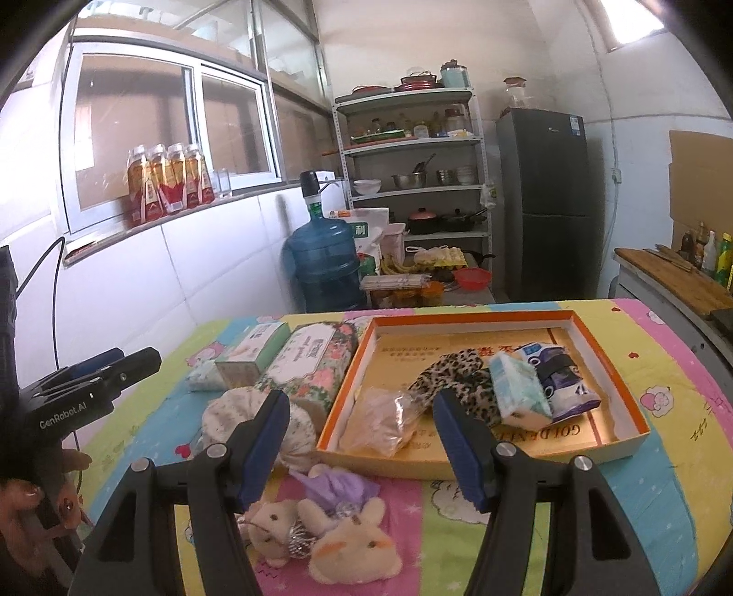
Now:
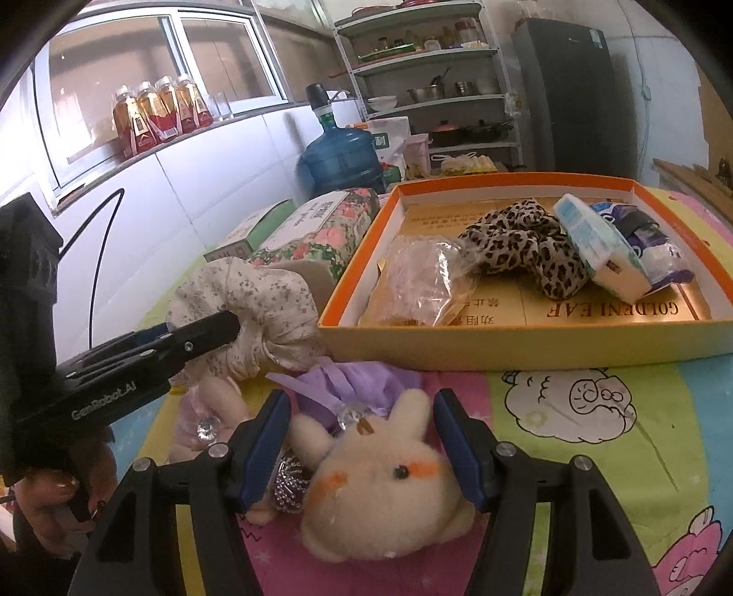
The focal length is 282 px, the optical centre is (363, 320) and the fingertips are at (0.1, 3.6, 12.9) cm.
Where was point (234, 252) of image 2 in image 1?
[244, 369]
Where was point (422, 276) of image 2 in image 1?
[384, 422]
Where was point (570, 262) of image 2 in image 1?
[491, 406]
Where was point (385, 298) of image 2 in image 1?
[359, 430]
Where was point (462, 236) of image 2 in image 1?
[416, 384]
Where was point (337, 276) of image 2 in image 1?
[328, 410]
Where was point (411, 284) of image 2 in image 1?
[377, 426]
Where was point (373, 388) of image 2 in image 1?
[352, 490]
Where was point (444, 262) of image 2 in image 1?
[400, 413]
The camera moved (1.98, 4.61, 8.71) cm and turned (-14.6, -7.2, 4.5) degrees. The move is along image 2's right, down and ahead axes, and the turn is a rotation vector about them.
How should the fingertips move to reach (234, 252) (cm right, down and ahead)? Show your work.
Same point in image 1: (244, 369)
Lens distortion: small
Corrected for the turn = (244, 369) rotated by (14.6, 7.2, -4.5) degrees = (287, 303)
Shift in x = 287 − 234 = 53 px
Pixels from centre = 287 − 363 = -76 px
Depth = (focal length × move right − pixels from centre × move ahead) / shift = (282 × 1.98 − (-76) × 8.71) / 53 = (558.36 − (-661.96)) / 53 = 1220.32 / 53 = 23.0 cm
Right of the camera ≈ -11.6 cm
Down from the camera ≈ -6.2 cm
From the fingertips = (right, down, depth) − fingertips = (-11.6, -6.2, 23.0) − (0.1, 3.6, 12.9) = (-11.7, -9.8, 10.1) cm
If I closed now, would that point be between the fingertips? no
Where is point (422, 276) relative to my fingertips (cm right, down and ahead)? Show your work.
Same point in image 1: (384, 422)
Lens distortion: too large to triangulate
Depth ≈ 14.8 cm
Right of the camera = (x − centre x) × depth / focal length = (422 − 363) × 14.8 / 282 = 3.1 cm
Down from the camera = (y − centre y) × depth / focal length = (276 − 320) × 14.8 / 282 = -2.3 cm
From the fingertips = (right, down, depth) − fingertips = (3.1, -2.3, 14.8) − (0.1, 3.6, 12.9) = (3.0, -5.9, 1.9) cm
If I closed now, would that point be between the fingertips? no
